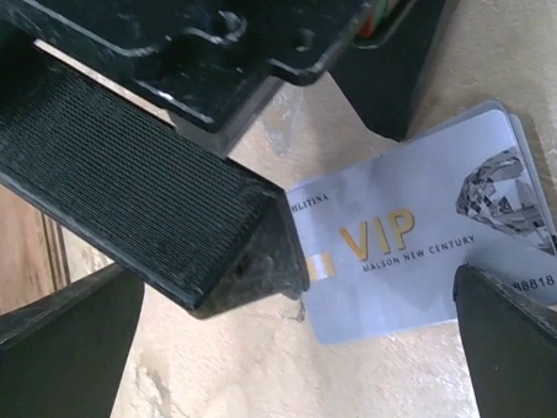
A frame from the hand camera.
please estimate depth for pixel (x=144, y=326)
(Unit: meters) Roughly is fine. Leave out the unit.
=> 0.27
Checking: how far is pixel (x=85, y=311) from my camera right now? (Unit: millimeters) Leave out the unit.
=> 117
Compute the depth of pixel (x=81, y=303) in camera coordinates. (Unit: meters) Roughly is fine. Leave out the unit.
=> 0.11
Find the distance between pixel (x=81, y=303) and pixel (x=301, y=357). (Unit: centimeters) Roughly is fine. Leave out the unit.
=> 11
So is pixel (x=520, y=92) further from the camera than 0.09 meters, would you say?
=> yes
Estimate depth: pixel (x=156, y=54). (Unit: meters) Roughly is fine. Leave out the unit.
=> 0.07
